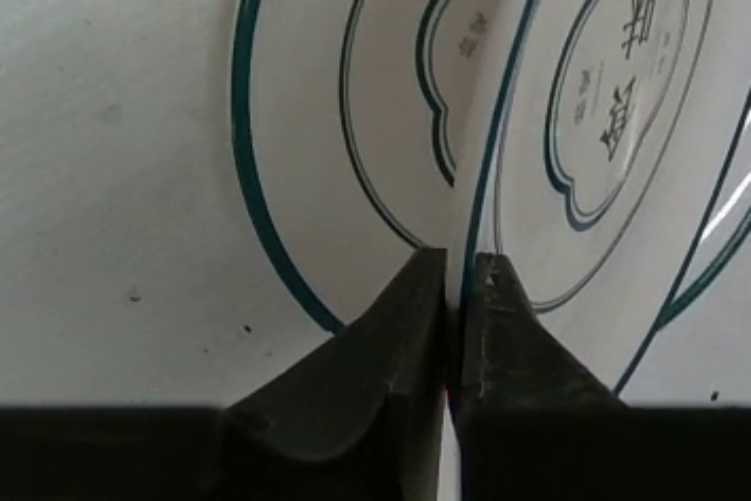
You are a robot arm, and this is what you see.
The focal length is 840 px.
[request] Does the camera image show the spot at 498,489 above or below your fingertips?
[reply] below
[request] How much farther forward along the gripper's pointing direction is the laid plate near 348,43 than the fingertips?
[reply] 7.4 cm
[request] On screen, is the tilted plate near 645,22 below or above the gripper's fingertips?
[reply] above
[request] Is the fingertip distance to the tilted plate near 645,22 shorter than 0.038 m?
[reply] no
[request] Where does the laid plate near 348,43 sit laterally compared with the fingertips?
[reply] 3.0 cm left
